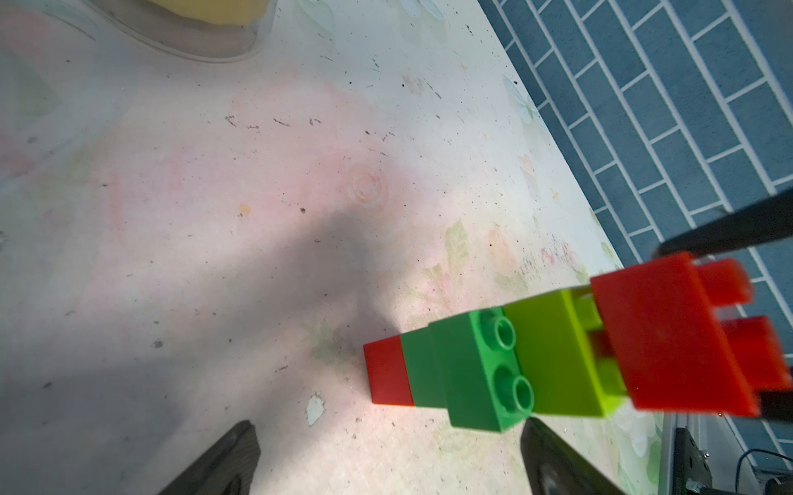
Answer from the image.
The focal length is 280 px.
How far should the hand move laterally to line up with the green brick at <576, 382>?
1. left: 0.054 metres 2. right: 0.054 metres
2
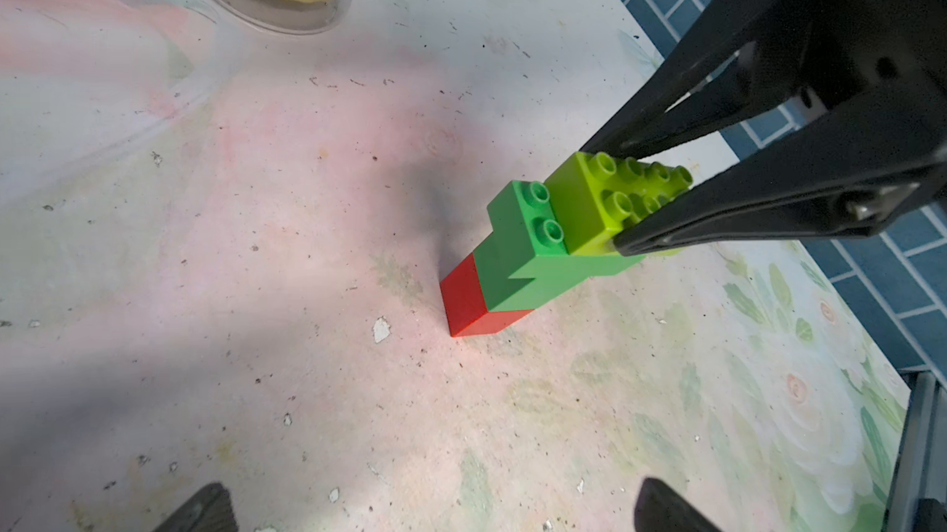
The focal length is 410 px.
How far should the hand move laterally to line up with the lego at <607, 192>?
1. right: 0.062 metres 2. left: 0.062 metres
1
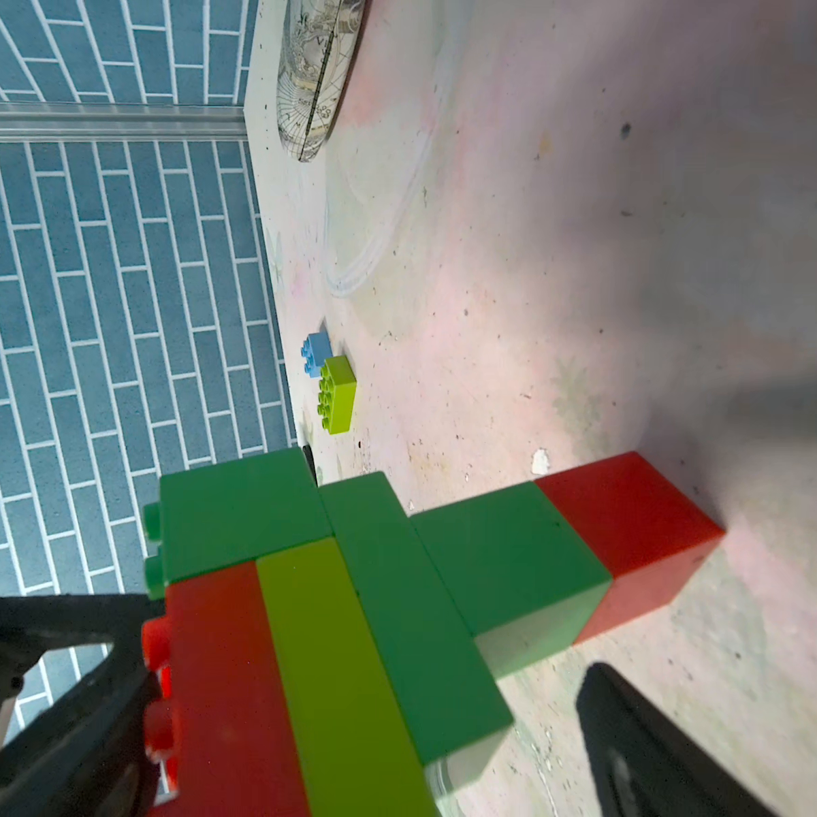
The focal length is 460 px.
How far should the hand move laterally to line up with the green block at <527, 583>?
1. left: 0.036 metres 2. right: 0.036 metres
2
